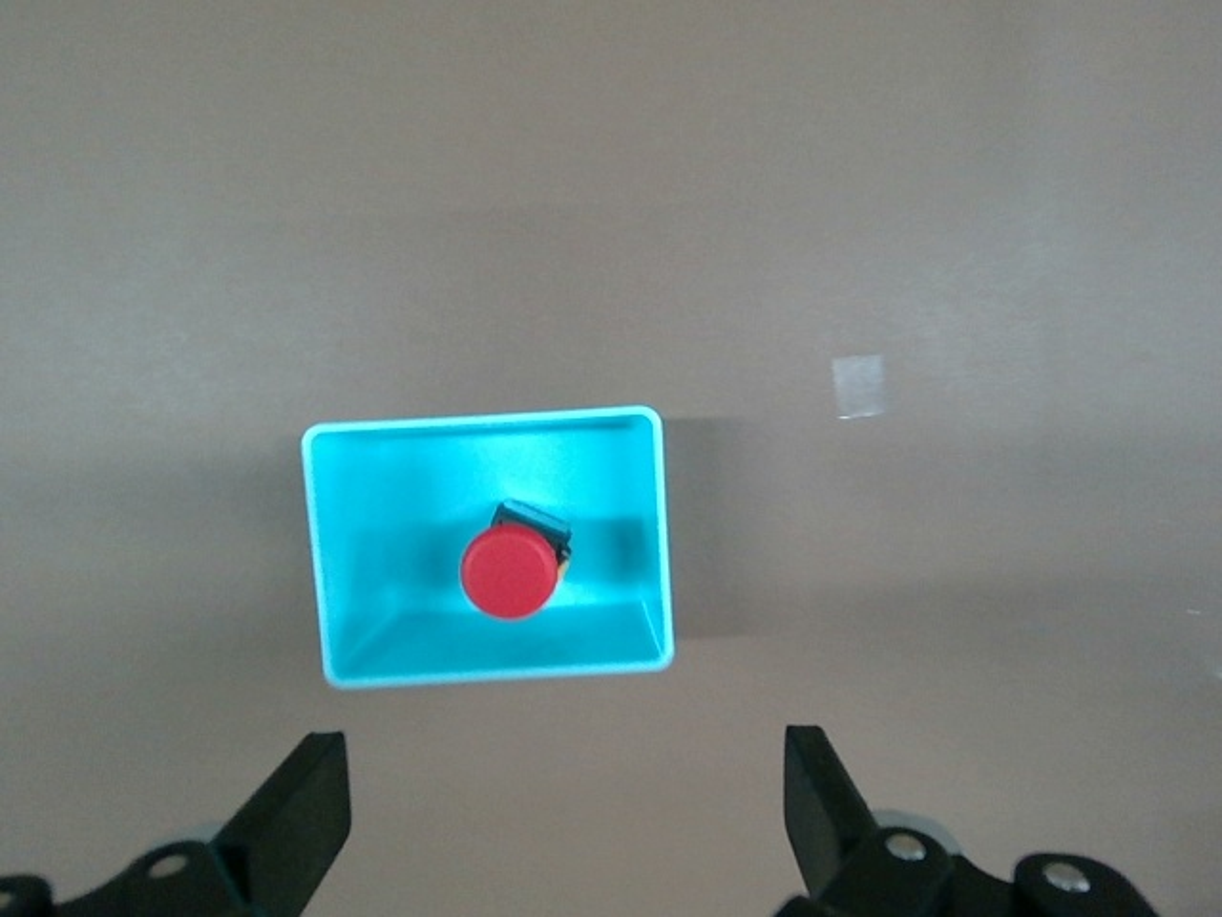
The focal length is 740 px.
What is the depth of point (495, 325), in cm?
36.1
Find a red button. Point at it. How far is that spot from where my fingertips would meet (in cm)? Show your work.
Where the fingertips would meet: pixel (570, 746), depth ~ 16.4 cm
Red button: pixel (510, 572), depth ~ 29.4 cm
Ahead = object depth - fingertip depth = 29.4 - 16.4 = 13.0 cm
Right of the fingertips ~ -3.2 cm
Down from the fingertips ~ -2.0 cm
Straight-line distance = sqrt(ahead**2 + right**2 + down**2) = sqrt(13.0**2 + (-3.2)**2 + (-2.0)**2) = 13.5 cm
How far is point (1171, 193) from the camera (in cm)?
35.6
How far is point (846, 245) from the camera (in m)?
0.358
